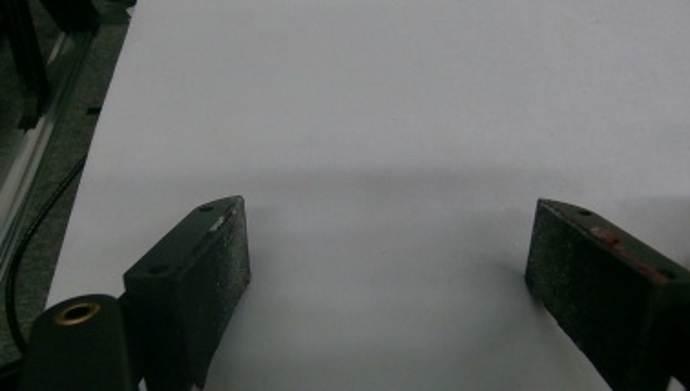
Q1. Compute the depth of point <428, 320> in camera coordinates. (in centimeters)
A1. 8.8 centimeters.

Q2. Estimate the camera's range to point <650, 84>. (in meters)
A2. 0.135 meters.

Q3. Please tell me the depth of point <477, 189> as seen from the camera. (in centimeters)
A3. 11.6 centimeters.

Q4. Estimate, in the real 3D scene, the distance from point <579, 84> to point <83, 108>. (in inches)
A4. 48.8 inches.

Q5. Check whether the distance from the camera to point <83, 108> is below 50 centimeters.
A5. No.

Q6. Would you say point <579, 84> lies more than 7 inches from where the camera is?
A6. No.

